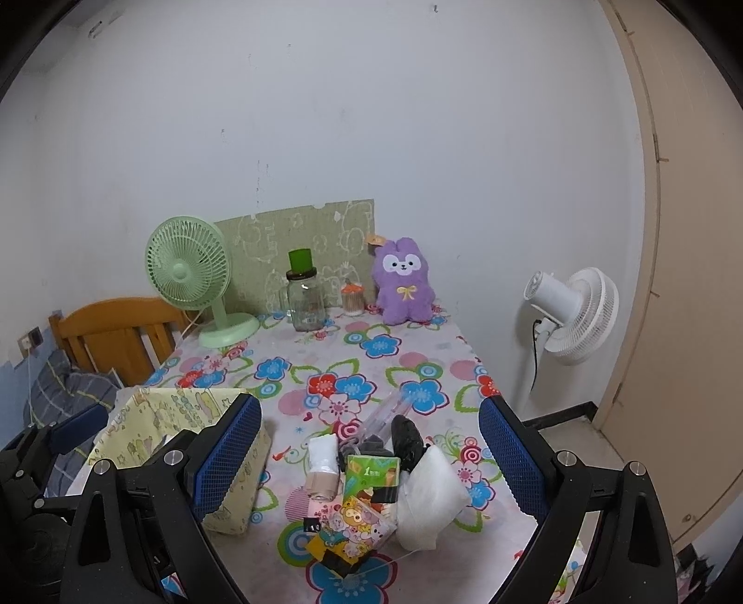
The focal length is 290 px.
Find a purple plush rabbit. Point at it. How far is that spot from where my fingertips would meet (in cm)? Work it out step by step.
Where the fingertips would meet: pixel (371, 397), depth ≈ 12.9 cm
Purple plush rabbit: pixel (406, 296), depth ≈ 64.8 cm
Ahead = object depth - fingertip depth = 64.8 - 12.9 = 51.9 cm
Right of the fingertips ≈ 8.4 cm
Down from the fingertips ≈ -8.6 cm
Straight-line distance = √(ahead² + right² + down²) = √(51.9² + 8.4² + (-8.6)²) = 53.3 cm
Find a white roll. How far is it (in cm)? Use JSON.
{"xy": [432, 495], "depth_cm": 21.6}
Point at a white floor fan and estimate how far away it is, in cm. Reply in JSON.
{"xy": [579, 309], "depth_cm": 61.5}
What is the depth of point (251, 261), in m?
0.739
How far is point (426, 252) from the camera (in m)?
0.755
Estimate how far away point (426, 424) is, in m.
0.375
